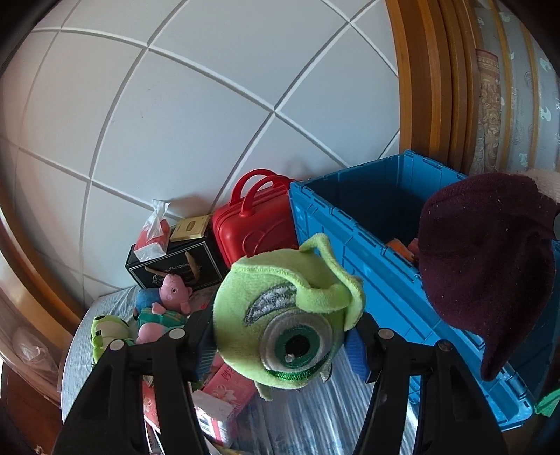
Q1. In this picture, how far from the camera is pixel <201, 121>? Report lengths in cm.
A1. around 48.9 centimeters

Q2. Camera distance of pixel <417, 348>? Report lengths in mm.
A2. around 65 millimeters

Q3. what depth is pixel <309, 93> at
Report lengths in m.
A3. around 0.521 meters

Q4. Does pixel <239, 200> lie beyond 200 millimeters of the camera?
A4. yes

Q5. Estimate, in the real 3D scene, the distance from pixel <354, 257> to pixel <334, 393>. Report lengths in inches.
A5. around 12.1 inches

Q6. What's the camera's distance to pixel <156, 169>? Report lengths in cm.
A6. around 52.1 centimeters

